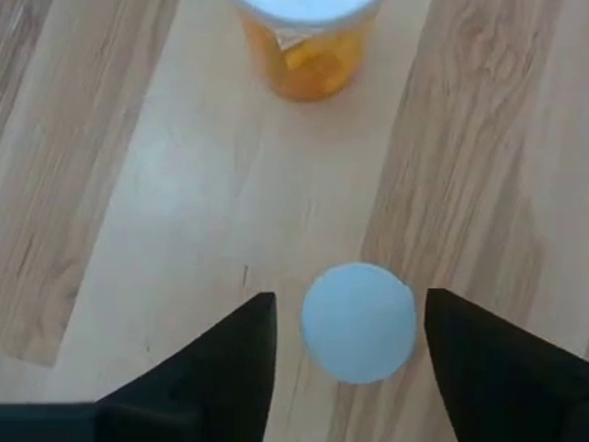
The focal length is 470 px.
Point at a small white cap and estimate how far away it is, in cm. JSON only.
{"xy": [356, 313], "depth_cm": 9.9}
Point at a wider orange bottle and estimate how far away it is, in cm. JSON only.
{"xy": [306, 2], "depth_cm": 10.1}
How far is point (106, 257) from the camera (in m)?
0.167
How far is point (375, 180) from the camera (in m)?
0.169
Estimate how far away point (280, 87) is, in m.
0.161
